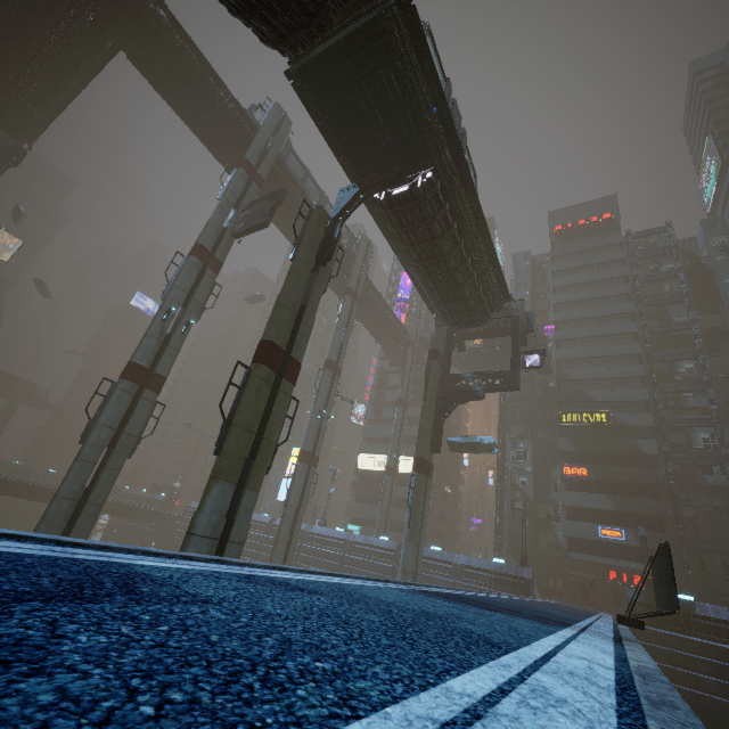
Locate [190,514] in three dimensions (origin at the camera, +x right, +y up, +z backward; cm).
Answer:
(-2557, -2205, -5366)

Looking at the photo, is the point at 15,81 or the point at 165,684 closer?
the point at 165,684

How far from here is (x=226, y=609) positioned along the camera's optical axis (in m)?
2.26

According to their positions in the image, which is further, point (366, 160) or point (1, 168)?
point (1, 168)

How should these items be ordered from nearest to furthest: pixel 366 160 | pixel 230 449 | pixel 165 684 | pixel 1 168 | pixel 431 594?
pixel 165 684 < pixel 431 594 < pixel 230 449 < pixel 366 160 < pixel 1 168

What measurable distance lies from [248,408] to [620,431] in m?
42.3

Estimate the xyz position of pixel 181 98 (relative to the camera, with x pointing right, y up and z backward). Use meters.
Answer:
(-14.57, 21.20, -29.05)

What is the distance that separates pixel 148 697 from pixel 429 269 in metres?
22.0

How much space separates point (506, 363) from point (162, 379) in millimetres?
41212

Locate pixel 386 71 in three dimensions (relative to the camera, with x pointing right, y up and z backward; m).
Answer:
(0.87, 11.50, -14.29)

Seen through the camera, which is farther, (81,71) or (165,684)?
(81,71)

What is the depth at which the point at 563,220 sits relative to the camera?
5744 cm

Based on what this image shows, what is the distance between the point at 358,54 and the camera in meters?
14.0

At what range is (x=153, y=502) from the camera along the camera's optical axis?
59031 mm

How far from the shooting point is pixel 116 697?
1.00m

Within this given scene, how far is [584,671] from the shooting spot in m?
2.92

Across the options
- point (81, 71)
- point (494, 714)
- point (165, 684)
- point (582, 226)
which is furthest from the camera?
point (582, 226)

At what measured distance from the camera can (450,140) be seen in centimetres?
1686

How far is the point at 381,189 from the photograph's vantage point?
1767 cm

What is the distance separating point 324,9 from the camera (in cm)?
1160

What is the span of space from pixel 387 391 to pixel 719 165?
6182 cm

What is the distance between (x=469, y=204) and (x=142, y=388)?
806 inches

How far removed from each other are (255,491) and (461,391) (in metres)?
18.6
